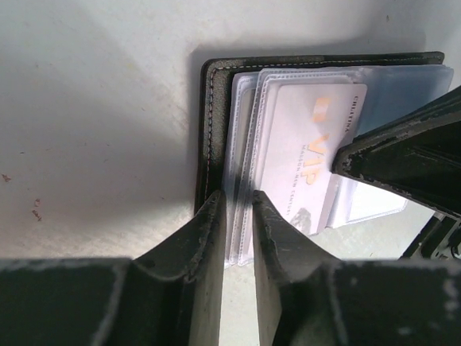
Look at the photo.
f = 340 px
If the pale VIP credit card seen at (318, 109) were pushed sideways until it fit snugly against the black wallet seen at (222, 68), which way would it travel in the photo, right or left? left
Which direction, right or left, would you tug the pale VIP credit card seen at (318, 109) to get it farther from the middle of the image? right
